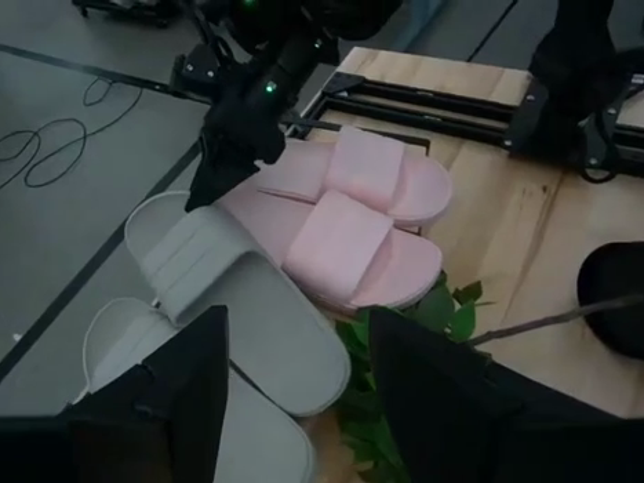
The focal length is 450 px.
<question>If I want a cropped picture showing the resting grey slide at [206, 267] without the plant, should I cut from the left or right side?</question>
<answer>Right</answer>
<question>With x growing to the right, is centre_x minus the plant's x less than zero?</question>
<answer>Yes</answer>
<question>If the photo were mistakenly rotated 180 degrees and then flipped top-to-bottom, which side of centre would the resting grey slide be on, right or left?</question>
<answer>Right</answer>
